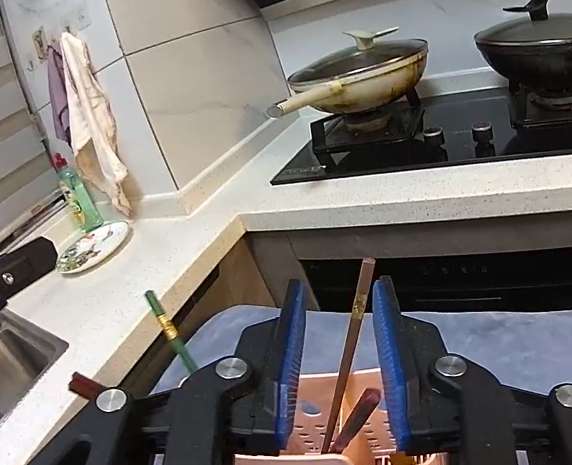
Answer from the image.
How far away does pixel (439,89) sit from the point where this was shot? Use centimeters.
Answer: 98.1 cm
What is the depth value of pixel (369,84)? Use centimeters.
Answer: 71.1 cm
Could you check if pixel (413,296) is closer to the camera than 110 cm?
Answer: yes
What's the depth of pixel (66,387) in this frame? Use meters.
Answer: 0.467 m
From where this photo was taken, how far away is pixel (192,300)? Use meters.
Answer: 0.652 m
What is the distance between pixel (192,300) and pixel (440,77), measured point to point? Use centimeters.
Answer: 85.7 cm
